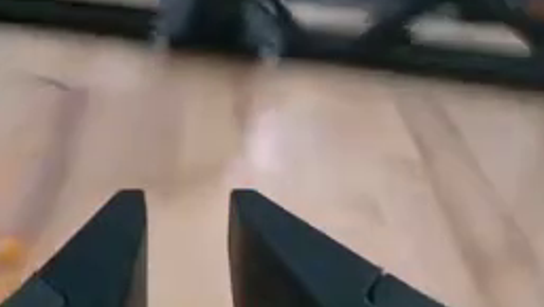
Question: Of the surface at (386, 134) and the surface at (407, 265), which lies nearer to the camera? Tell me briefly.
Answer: Going with the surface at (407, 265).

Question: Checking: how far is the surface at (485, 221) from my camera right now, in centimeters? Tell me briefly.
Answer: Roughly 51.8 cm from the viewpoint.

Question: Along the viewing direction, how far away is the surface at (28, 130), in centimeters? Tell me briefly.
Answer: Roughly 51.1 cm from the viewpoint.

